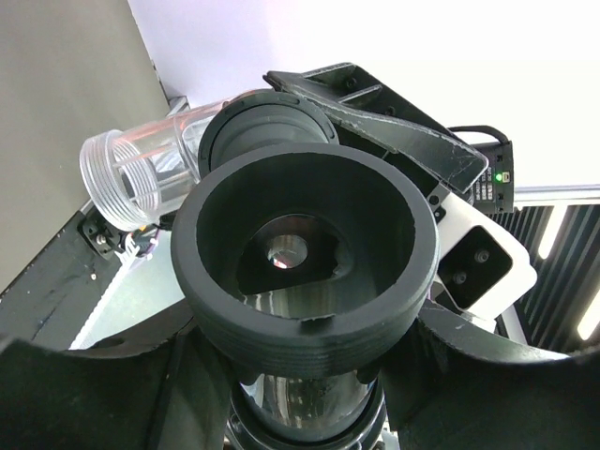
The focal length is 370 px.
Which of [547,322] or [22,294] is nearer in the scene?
[22,294]

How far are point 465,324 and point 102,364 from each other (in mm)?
77

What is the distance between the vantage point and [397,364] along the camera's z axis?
0.338ft

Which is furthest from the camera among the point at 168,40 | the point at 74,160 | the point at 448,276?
the point at 168,40

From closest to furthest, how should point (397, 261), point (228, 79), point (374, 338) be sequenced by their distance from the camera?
point (374, 338) → point (397, 261) → point (228, 79)

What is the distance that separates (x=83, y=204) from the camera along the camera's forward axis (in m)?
0.505

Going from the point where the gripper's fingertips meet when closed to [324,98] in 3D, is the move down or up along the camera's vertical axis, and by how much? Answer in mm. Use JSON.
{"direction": "up", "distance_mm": 82}

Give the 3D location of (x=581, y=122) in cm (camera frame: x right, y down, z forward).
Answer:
(54.5, -20.3, 71.2)

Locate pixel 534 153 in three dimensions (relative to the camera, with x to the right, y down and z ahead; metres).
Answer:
(0.486, -0.153, 0.767)

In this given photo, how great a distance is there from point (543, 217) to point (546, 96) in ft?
8.137

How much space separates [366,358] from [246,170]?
2.10 inches

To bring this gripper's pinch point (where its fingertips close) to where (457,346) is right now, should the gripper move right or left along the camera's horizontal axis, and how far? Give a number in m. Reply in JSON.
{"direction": "right", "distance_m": 0.029}

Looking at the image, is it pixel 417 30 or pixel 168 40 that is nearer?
pixel 417 30

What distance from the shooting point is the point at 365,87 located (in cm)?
22.1

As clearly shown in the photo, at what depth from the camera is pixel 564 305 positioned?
2648mm

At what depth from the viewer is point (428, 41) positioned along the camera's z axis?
25.19 inches

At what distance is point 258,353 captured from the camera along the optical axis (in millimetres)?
69

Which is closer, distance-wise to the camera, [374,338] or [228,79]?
[374,338]

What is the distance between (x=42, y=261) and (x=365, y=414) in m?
0.468

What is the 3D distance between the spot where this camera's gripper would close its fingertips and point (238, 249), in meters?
0.045

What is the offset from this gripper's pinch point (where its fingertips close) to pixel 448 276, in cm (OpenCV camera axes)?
(8.9, 1.3, 8.0)

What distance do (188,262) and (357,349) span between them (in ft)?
0.123

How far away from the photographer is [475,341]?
2.97 inches

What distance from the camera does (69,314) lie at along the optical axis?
46.9 centimetres

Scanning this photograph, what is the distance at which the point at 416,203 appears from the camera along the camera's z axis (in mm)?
85

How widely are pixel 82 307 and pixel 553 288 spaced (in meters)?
3.162

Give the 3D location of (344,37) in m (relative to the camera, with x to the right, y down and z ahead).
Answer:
(0.071, -0.334, 0.649)
